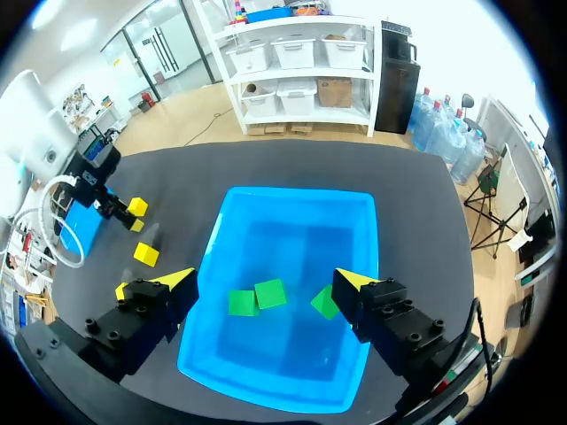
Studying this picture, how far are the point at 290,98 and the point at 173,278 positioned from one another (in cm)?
144.1

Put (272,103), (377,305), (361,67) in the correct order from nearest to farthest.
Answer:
(377,305) → (361,67) → (272,103)

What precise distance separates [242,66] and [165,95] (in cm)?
319.2

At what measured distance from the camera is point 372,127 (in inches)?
48.88

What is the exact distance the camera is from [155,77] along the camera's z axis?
2.644m

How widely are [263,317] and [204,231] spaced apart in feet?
0.537

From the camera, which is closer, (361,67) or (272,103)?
(361,67)

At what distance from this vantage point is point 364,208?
18.8 centimetres

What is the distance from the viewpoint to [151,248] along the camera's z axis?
0.882ft

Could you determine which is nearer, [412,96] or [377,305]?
[377,305]

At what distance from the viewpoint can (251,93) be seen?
49.77 inches

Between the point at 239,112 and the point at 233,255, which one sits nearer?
the point at 233,255

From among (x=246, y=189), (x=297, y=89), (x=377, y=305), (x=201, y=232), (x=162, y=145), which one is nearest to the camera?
(x=377, y=305)

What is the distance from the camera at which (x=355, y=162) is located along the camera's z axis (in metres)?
0.302

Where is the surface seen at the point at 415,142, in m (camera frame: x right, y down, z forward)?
(1.176, -0.522, 1.134)

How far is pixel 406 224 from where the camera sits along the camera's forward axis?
0.735 ft

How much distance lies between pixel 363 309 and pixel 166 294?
0.089 meters

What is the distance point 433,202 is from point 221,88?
3.124 m

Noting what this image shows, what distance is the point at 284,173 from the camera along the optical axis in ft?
1.043

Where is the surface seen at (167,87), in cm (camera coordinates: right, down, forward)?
(-218.6, -250.9, 288.5)

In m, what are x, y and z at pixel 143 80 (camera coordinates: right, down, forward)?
(-2.798, -2.748, 2.619)

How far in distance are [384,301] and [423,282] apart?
0.660 ft

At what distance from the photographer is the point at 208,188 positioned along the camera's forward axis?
33.8 centimetres
